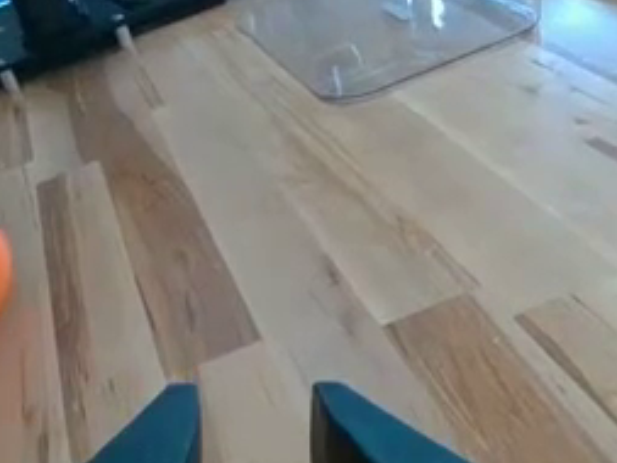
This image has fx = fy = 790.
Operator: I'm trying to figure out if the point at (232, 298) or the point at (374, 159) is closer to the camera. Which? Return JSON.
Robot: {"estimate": "point at (232, 298)"}
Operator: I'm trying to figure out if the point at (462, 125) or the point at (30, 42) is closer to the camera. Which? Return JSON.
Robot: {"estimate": "point at (462, 125)"}
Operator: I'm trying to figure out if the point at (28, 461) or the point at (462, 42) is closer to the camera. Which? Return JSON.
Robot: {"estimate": "point at (28, 461)"}
